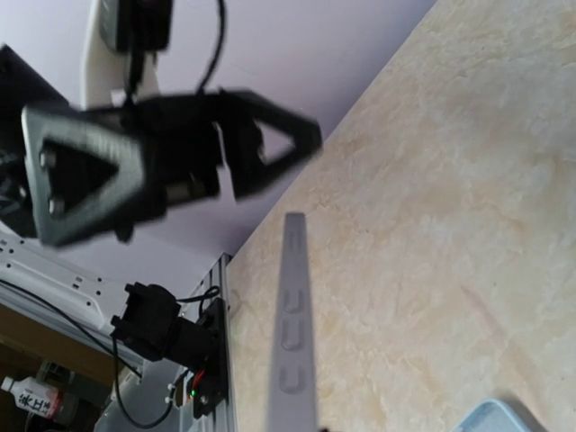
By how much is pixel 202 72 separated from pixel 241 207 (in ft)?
0.780

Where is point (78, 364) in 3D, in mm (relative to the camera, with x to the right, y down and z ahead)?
(-802, 578, 1661)

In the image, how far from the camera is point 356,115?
0.656 metres

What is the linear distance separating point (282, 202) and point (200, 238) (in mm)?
185

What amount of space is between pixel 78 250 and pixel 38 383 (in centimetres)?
38.4

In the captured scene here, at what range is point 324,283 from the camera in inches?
19.78

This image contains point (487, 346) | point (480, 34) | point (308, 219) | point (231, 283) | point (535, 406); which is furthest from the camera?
point (231, 283)

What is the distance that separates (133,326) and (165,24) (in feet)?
1.376

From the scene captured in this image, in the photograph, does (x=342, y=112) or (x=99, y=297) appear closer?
(x=99, y=297)

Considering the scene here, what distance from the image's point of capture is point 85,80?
24.2 centimetres

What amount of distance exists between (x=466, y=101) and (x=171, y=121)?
1.078 feet

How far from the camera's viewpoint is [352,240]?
0.500 metres

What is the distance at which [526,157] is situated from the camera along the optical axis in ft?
1.128

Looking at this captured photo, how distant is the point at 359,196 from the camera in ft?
1.761

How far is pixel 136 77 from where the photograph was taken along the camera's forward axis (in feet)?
0.822

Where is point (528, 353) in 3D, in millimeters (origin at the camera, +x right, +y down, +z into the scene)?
(154, 86, 261)

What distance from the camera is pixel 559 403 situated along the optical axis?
0.227 metres

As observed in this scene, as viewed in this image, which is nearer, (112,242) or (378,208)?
(378,208)

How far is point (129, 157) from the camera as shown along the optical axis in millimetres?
162

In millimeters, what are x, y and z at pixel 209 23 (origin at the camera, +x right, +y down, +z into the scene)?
(-110, -285, 644)

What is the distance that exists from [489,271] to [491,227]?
0.128 ft

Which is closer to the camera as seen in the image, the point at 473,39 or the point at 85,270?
the point at 473,39

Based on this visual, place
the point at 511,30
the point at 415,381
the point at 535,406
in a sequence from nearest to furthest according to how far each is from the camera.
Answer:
the point at 535,406 < the point at 415,381 < the point at 511,30
